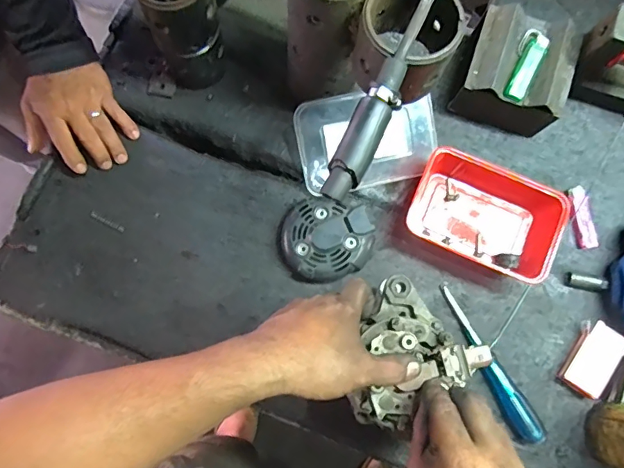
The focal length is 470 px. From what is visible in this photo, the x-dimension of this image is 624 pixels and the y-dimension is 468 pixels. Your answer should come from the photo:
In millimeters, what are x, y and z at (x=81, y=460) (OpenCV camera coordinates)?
(-157, 153, 319)

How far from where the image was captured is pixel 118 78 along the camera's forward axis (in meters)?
0.627

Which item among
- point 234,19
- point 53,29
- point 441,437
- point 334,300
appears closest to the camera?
point 441,437

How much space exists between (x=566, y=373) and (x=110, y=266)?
56.9cm

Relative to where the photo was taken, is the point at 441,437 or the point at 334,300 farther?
the point at 334,300

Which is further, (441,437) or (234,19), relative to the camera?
(234,19)

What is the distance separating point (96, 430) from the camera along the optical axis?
326mm

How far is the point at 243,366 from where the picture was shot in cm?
36.9

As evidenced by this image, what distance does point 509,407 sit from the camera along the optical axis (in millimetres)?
551

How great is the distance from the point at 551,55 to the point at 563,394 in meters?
0.402

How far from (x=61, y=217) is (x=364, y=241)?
0.385 meters

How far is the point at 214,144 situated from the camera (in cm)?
63.3

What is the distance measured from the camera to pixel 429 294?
0.592m

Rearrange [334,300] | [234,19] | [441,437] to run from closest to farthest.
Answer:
[441,437] < [334,300] < [234,19]

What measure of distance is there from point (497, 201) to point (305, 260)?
10.31 inches

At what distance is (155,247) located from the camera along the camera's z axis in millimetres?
603

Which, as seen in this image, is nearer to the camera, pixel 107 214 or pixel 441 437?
pixel 441 437

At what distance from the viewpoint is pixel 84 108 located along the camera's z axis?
570mm

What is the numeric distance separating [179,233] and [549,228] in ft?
1.505

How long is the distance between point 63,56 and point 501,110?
1.789ft

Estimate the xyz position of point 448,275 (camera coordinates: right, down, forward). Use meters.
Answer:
(0.171, 0.051, 0.592)

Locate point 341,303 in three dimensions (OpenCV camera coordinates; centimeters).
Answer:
(2.8, 6.4, 44.1)

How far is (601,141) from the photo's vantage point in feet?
2.065
